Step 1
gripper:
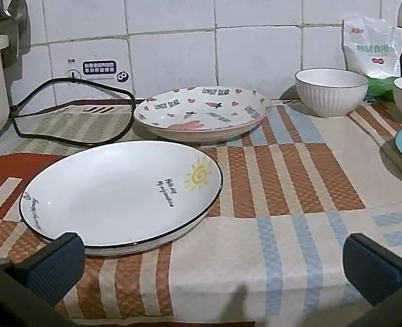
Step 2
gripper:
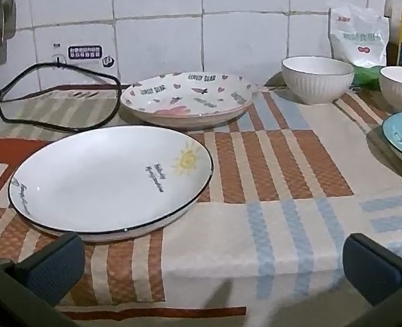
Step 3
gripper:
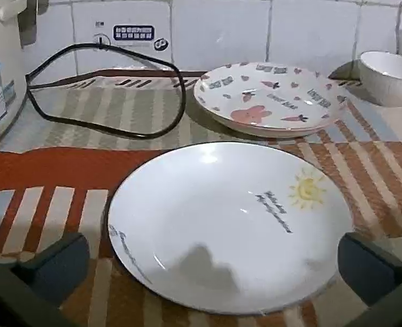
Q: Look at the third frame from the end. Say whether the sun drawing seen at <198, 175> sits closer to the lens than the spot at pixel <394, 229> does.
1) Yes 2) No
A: 2
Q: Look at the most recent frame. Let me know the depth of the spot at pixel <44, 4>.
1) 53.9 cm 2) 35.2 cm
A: 1
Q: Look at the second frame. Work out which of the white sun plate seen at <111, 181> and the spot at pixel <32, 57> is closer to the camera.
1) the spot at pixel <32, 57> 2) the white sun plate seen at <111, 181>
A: 2
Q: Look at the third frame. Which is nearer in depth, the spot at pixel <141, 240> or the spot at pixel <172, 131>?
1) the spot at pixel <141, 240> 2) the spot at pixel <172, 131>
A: 1
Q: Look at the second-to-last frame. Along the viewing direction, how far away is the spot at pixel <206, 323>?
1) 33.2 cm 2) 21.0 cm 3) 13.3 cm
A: 1
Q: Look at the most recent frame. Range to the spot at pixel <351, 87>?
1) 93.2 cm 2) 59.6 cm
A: 2
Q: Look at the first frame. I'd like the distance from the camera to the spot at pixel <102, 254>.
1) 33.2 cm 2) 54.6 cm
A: 1
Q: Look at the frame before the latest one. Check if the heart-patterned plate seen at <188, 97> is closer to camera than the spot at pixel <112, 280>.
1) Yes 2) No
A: 2
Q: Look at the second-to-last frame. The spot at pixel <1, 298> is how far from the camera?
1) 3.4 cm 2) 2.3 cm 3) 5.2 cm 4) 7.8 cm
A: 4
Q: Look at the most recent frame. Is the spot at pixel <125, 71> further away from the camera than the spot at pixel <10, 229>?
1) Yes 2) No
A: 1
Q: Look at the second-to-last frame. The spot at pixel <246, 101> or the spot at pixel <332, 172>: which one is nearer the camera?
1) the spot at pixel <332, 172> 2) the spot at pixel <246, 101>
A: 1
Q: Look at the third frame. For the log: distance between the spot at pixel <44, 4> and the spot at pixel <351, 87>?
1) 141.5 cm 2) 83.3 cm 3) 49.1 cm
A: 3
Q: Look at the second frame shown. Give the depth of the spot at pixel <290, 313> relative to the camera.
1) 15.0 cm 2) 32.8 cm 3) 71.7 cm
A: 2
